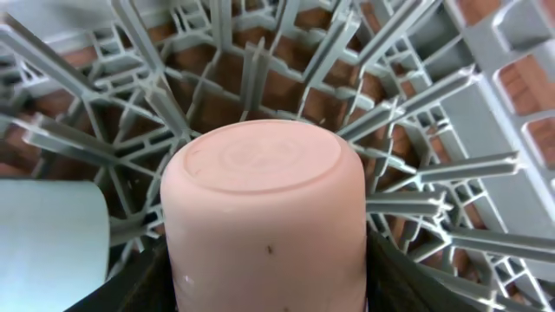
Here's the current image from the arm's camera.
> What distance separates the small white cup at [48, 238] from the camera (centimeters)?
Its depth is about 10.5 centimeters.
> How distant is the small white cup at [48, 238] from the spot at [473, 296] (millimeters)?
They're about 194 millimeters apart.
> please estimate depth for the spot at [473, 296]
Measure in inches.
Roughly 5.6 inches.
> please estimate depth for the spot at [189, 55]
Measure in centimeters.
Somewhere near 22.3 centimeters.
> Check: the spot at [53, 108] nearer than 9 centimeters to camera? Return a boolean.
False
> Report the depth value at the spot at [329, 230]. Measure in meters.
About 0.072 meters from the camera.
